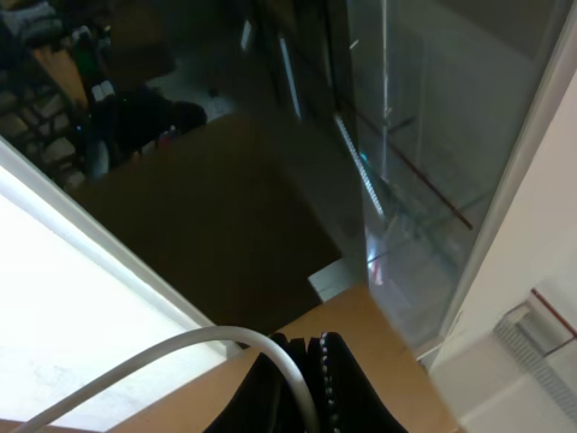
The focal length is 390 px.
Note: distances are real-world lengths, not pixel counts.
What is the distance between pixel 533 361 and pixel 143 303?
3553 mm

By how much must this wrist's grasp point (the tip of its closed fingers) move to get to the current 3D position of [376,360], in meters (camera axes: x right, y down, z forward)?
(0.215, 0.320, 0.857)

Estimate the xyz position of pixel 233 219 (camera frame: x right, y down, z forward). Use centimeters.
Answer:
(-14.4, 0.8, 104.5)

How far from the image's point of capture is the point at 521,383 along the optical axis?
10.563 ft

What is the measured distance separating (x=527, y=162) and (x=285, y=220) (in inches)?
27.17

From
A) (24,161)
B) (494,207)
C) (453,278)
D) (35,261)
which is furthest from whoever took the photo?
(453,278)

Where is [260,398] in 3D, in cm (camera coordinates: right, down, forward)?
(-0.5, 3.0, 6.5)

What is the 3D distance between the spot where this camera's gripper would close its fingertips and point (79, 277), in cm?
56.4

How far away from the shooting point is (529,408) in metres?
3.118

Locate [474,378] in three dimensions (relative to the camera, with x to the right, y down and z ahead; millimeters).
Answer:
(1626, 1416, 3326)

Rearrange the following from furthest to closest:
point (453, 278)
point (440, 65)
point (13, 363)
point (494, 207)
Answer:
point (453, 278) → point (494, 207) → point (440, 65) → point (13, 363)

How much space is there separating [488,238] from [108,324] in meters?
1.293

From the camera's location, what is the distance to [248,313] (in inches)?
41.21

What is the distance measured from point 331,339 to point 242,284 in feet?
3.155

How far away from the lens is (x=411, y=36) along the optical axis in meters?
0.964

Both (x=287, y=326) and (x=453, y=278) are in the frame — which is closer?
(x=287, y=326)

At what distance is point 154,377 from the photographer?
2.988 ft

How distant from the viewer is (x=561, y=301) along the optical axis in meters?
2.712

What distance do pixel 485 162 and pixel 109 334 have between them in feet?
3.535

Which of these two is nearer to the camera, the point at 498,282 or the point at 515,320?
the point at 498,282

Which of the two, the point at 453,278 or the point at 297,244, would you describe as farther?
the point at 453,278

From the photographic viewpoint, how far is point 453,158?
4.002ft

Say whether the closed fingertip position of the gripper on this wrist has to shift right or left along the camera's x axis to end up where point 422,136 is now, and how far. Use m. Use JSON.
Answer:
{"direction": "right", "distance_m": 0.430}

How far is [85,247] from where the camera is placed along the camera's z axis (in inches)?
21.39

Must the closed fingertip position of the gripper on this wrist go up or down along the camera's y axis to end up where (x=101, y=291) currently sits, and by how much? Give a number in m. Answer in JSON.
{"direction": "down", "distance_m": 0.082}

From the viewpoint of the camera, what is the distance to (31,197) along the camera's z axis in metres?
0.457

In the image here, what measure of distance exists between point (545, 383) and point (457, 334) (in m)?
1.183
